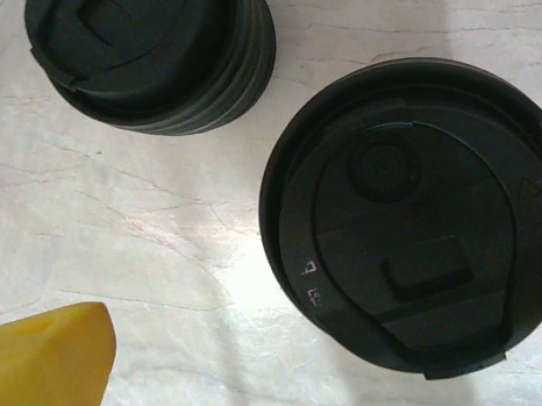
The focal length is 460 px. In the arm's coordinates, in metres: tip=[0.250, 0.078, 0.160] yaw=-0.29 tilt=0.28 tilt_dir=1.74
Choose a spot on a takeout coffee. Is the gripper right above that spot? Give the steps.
Takeout coffee: pixel (420, 222)
Where the gripper would land: (363, 161)
Gap right in the picture ~ 0.021 m
Gap up in the picture ~ 0.008 m, ignoring height (the point only appears below the landing spot because of the viewpoint)
Picture right, in the arm's axes = (cos(yaw), sin(yaw)) = (cos(-0.29), sin(-0.29)) = (0.958, -0.286)
Picture up, in the arm's axes = (-sin(yaw), cos(yaw)) = (0.286, 0.958)
Move = gap right * picture right + gap up * picture up = 0.021 * (0.958, -0.286) + 0.008 * (0.286, 0.958) = (0.022, 0.002) m
New position = tip + move = (0.250, 0.078) + (0.022, 0.002) = (0.272, 0.080) m
Distance to move = sqrt(0.022**2 + 0.002**2) = 0.022 m
Lined up (within 0.02 m)? 0.022 >= 0.02, so no
